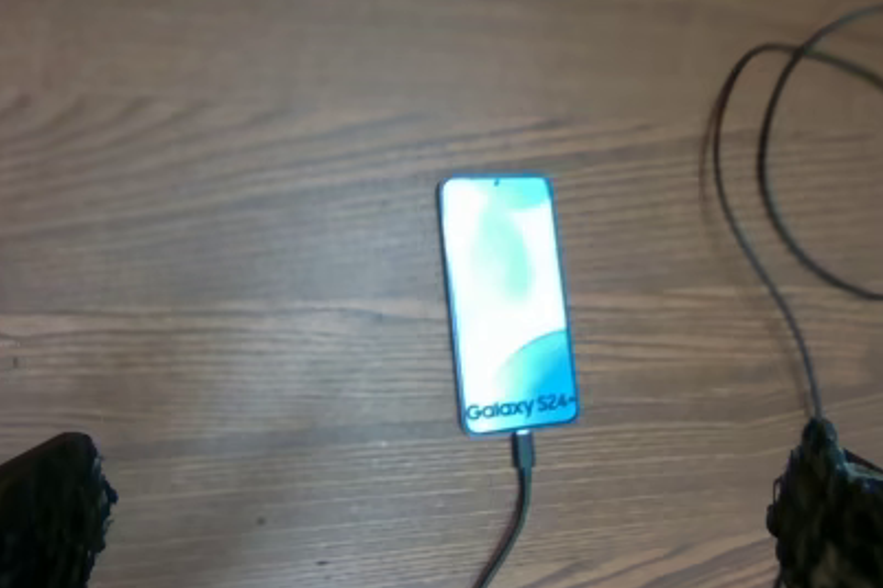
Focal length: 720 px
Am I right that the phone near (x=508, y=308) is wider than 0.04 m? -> Yes.
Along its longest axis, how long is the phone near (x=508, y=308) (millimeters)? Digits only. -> 156
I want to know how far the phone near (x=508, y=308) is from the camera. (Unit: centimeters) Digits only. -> 44.3
